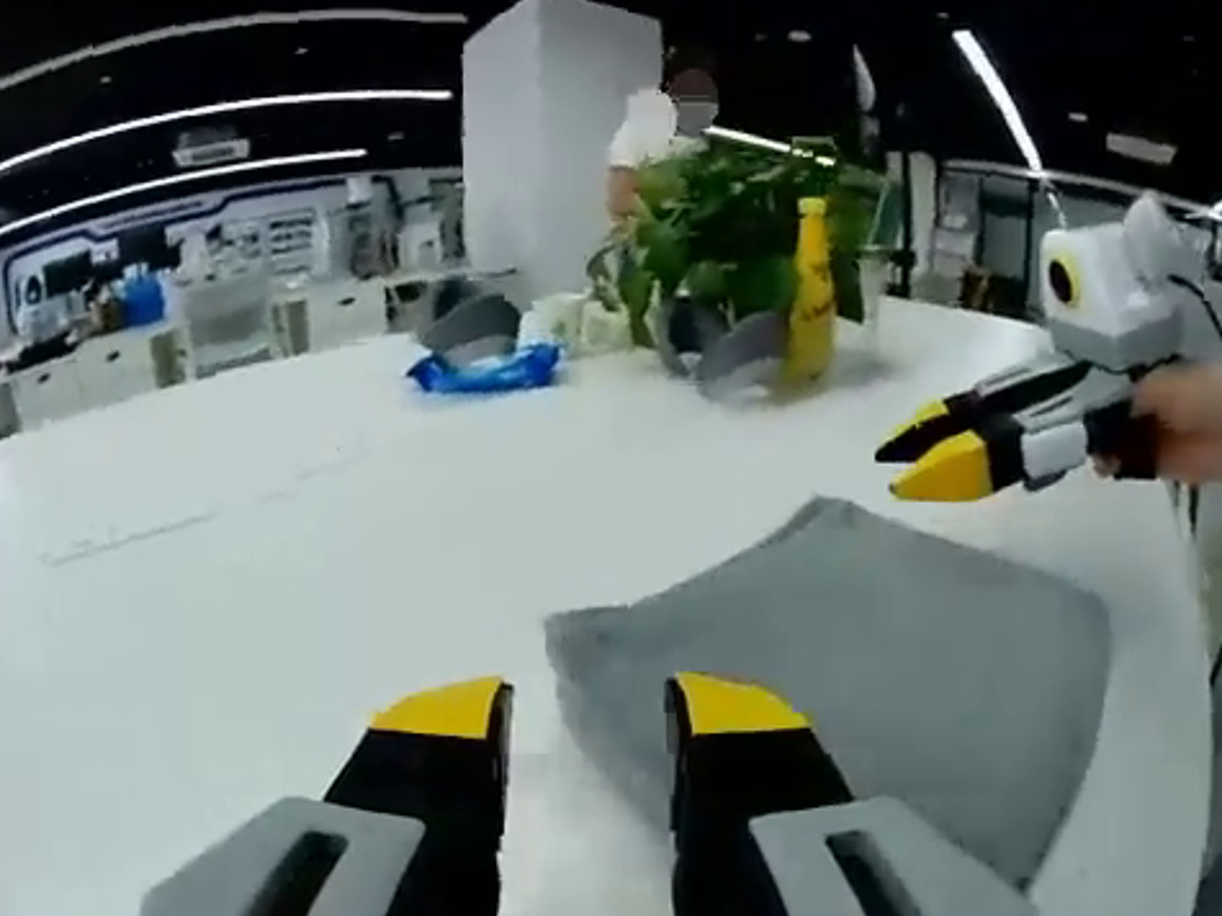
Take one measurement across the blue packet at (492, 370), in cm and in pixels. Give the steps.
Actual size ≈ 16.9 cm
Edges: (413, 378), (556, 364)
Size in pixels = √((556 − 413)² + (378 − 364)²) = 144 px
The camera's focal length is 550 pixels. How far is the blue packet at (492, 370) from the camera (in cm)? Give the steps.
Depth = focal length × actual size / size in pixels = 550 × 16.9 / 144 = 64.5 cm
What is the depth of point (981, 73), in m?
2.878
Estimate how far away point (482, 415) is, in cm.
51.9
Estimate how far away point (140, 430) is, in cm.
50.6
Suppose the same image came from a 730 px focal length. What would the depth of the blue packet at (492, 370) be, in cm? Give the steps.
Depth = focal length × actual size / size in pixels = 730 × 16.9 / 144 = 85.7 cm
